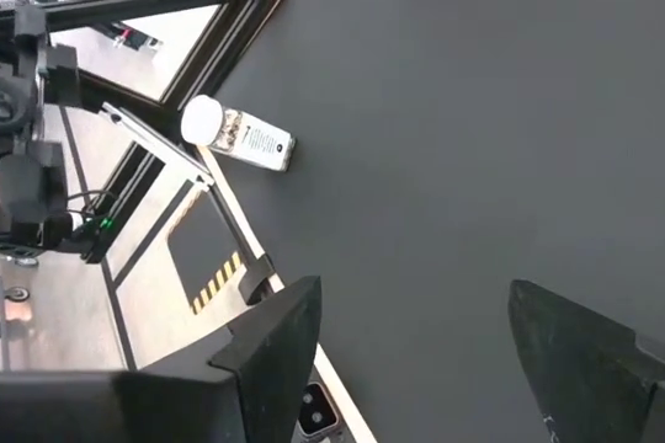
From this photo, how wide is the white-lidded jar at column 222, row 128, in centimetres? About 4 cm.
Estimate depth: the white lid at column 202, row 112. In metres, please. It's 0.37 m away.
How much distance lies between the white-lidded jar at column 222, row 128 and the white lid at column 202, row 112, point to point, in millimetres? That's roughly 22 mm.
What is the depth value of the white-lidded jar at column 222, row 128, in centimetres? Somewhere near 37 cm.
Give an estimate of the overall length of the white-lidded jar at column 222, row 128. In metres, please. Approximately 0.11 m.
